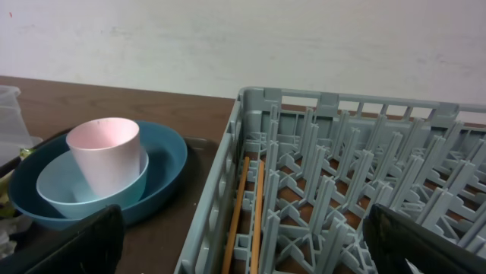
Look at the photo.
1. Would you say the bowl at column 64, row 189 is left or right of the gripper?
Left
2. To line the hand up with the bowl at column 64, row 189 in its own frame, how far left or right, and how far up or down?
0.211 meters left, 0.108 meters down
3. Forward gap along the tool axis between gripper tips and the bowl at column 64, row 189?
0.165 meters
